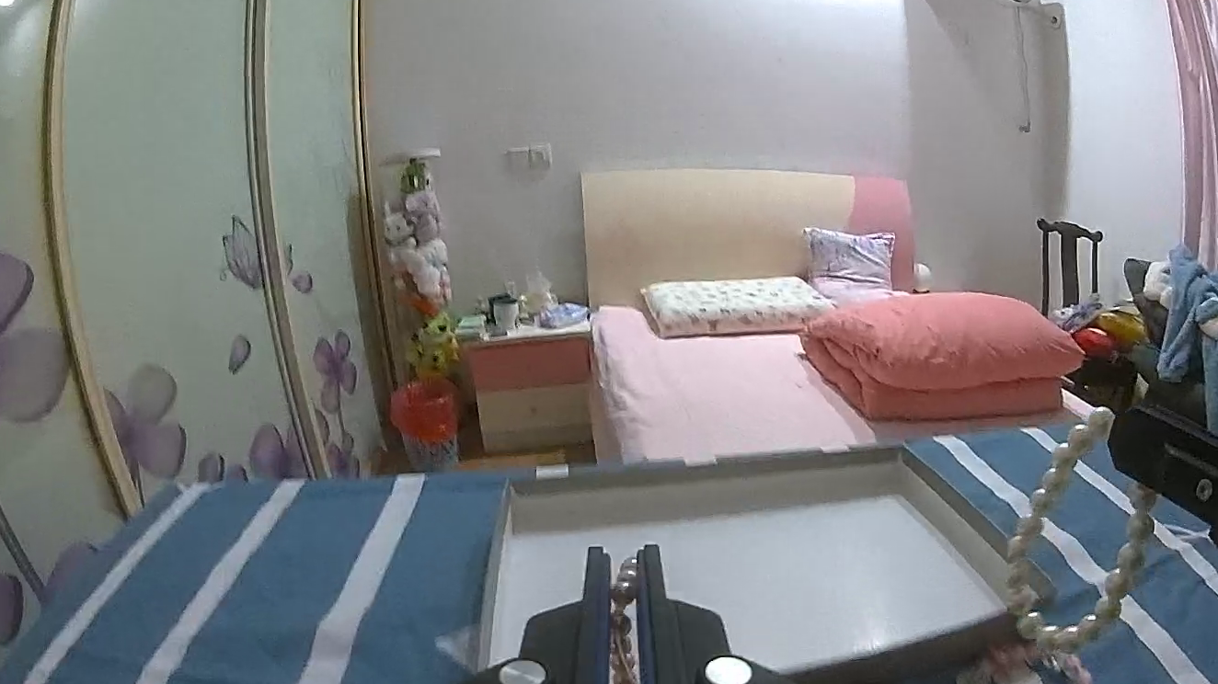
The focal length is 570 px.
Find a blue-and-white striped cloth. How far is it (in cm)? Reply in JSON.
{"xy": [238, 612], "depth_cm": 31.4}
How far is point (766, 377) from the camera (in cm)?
156.5
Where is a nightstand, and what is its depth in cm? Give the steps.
Pixel: (530, 376)
Endpoints: (525, 325), (537, 448)
Size in the image = sqrt((537 - 525)^2 + (448 - 325)^2) = 124 px
Physical size: about 47.5 cm
Distance from the camera = focal length * physical size / size in the image = 570 * 47.5 / 124 = 218.3 cm
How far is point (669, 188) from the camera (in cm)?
214.2
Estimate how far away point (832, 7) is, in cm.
191.3
